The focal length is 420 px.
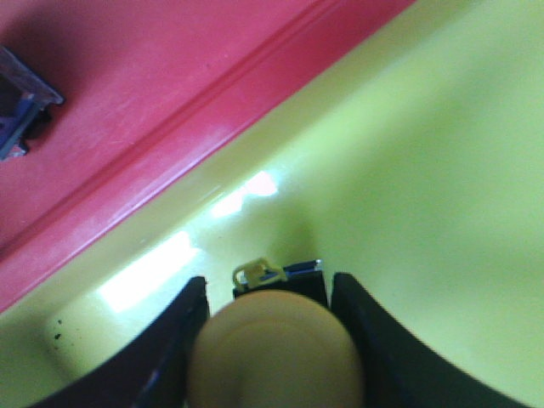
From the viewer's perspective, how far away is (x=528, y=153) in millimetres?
157

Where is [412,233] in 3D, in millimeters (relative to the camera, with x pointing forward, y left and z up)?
(164, -56, -15)

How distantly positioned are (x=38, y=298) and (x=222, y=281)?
2.64 inches

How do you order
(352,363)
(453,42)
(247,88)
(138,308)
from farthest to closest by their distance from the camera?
(138,308) > (453,42) > (247,88) > (352,363)

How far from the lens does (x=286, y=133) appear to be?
157mm

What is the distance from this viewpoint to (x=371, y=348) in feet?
0.262

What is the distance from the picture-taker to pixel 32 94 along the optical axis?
14.6 centimetres

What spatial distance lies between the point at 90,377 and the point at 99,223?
0.080 m

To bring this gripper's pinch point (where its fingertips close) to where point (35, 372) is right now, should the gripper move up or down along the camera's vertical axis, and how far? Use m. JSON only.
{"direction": "down", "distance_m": 0.041}

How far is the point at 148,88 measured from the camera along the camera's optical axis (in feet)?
0.546

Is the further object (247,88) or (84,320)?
(84,320)

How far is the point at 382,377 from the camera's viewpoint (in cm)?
7.2

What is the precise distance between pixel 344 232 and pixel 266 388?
0.290ft

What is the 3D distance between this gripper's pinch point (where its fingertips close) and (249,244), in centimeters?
5.6

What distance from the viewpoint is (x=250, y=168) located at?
0.542ft

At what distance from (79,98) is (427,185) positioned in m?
0.141

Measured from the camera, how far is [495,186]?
159mm

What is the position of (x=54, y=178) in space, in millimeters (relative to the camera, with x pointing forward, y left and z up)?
(173, 88, 7)

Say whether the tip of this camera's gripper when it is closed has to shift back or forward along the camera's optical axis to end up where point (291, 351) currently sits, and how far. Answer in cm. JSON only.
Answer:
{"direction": "back", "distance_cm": 2.7}

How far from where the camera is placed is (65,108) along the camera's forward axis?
0.556 feet

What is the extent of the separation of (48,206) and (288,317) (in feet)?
0.420

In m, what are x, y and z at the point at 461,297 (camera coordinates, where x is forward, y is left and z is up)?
(0.165, -0.075, -0.040)

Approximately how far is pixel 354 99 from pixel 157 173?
7.8cm

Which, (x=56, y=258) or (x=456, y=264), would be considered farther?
(x=456, y=264)

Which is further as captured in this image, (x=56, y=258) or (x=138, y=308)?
(x=138, y=308)

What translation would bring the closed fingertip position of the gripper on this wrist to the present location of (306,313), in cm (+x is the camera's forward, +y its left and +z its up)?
(-2.5, -0.5, 0.6)

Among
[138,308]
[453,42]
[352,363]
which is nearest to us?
[352,363]
